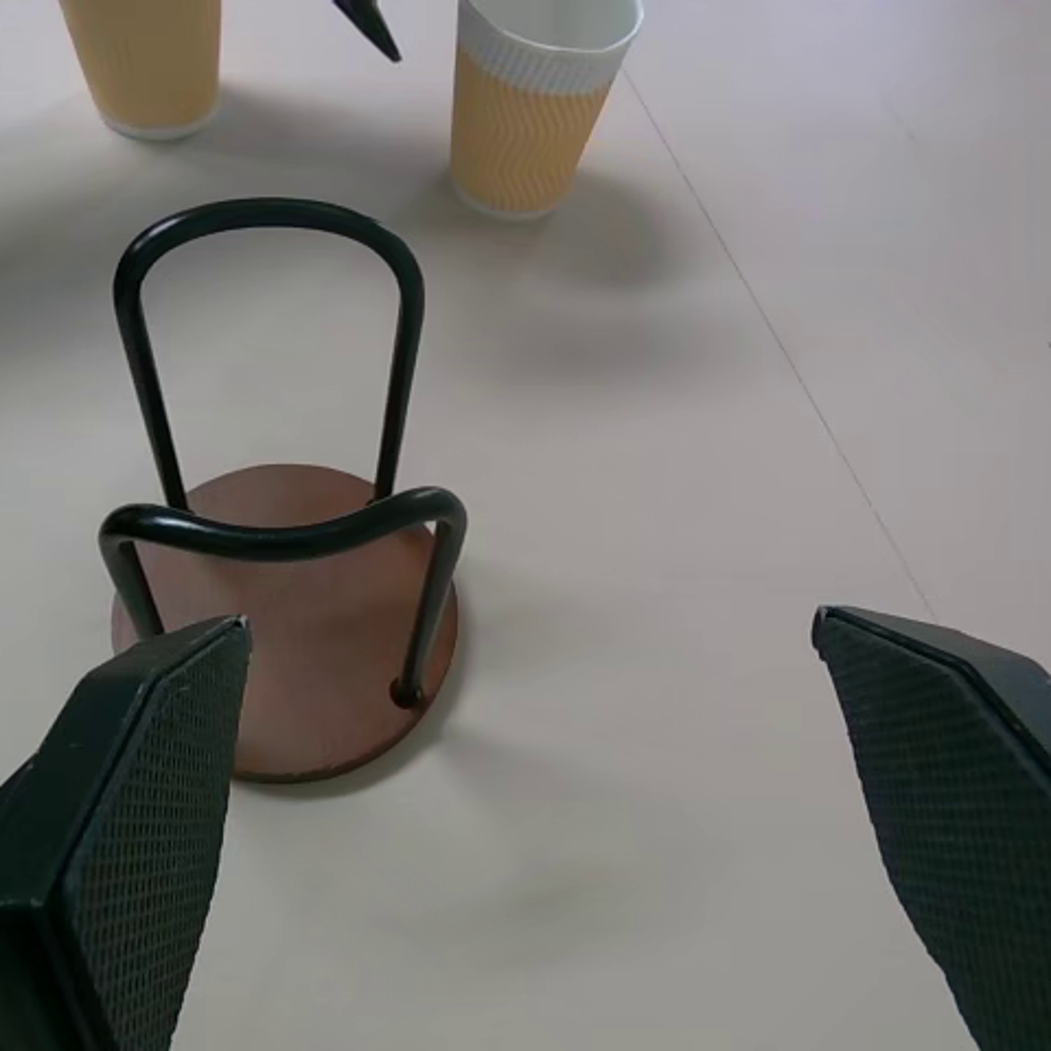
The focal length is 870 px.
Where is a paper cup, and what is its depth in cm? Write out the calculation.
Location: (147, 53)
Opposite edges: (84, 70), (217, 70)
Size in pixels = 217 - 84 = 133 px
Actual size ≈ 5.3 cm
Distance from the camera = focal length * actual size / size in pixels = 870 * 5.3 / 133 = 34.7 cm
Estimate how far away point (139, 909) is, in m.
0.068
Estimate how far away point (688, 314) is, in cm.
37.4
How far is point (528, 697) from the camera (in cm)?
26.8
